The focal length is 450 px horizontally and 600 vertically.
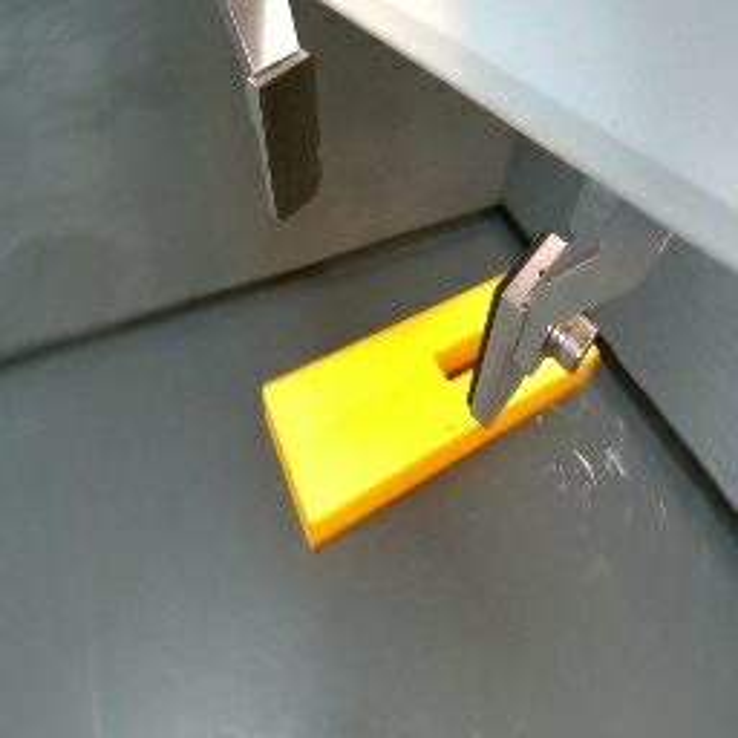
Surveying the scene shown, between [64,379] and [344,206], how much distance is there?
154 millimetres

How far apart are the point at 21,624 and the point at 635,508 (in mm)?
248

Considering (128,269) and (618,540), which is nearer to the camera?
(618,540)

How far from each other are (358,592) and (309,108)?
13.1 cm

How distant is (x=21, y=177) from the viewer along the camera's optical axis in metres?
0.200

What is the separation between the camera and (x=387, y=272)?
26.0 cm

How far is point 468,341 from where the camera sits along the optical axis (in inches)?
8.47

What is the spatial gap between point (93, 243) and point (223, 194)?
0.063m

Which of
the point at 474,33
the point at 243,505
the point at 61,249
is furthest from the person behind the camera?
the point at 61,249

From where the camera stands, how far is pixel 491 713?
157 mm

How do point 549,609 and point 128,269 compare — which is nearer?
point 549,609

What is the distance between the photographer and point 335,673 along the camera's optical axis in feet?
0.524

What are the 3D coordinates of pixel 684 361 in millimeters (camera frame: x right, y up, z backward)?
(151, 3, -208)

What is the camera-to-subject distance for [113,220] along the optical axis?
0.700ft

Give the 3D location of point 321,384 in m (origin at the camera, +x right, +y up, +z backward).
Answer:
(-0.017, -0.005, -0.195)

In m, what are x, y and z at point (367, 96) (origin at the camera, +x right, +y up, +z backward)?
(0.004, 0.112, -0.245)

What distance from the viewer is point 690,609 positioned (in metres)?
0.178

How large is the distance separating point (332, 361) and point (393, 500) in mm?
52

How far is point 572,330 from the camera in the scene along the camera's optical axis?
0.108 m

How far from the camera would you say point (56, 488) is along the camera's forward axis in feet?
0.611

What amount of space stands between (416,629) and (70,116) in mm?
224

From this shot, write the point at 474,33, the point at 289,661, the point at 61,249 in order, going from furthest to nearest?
the point at 61,249 > the point at 289,661 > the point at 474,33
